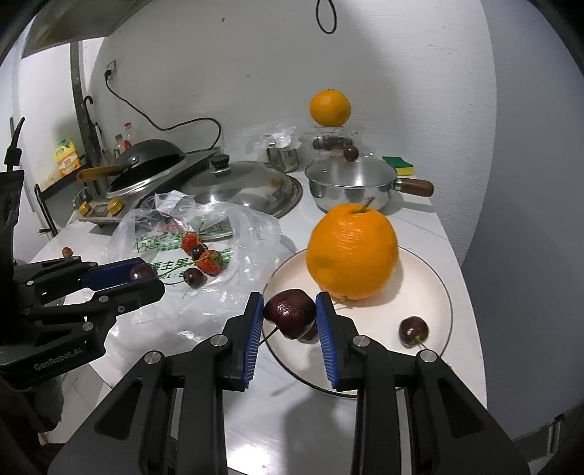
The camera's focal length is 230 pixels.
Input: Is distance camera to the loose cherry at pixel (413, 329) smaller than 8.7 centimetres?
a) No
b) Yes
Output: a
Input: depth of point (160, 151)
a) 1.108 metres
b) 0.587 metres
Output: b
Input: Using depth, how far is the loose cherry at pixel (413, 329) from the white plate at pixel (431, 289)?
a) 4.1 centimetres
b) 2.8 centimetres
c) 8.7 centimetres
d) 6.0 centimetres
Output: d
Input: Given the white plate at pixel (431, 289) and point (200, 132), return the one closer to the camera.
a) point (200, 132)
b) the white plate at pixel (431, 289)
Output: b
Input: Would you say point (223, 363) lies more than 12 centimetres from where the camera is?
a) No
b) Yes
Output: a
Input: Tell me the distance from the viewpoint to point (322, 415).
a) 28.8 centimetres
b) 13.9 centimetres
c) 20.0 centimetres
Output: b
